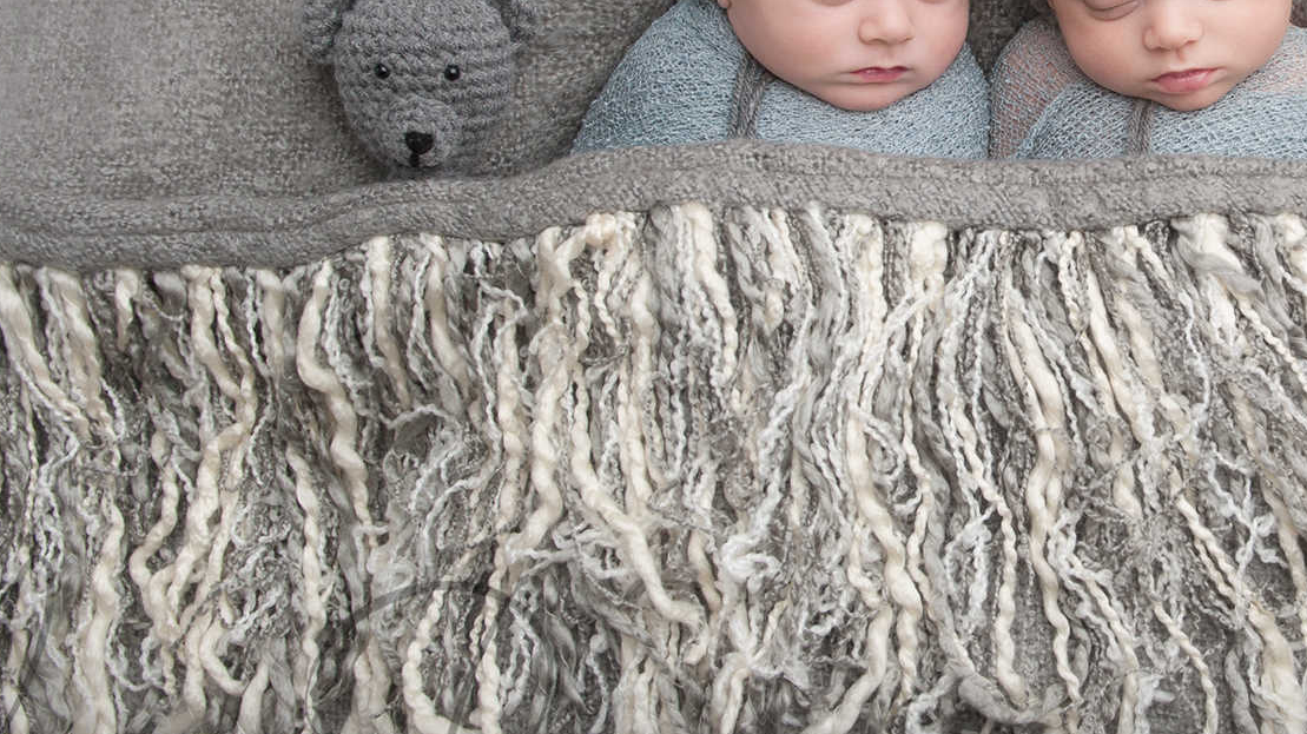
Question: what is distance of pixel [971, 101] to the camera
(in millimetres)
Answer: roughly 892 millimetres

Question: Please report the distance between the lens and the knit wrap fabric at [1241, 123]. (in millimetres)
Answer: roughly 859 millimetres

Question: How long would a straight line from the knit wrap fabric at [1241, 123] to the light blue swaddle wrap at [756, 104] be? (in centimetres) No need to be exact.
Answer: roughly 17 centimetres

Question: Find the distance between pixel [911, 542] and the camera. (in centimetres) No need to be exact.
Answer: roughly 75 centimetres

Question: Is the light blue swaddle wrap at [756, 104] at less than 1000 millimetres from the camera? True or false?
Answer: true

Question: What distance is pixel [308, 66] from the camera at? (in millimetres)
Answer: roughly 858 millimetres

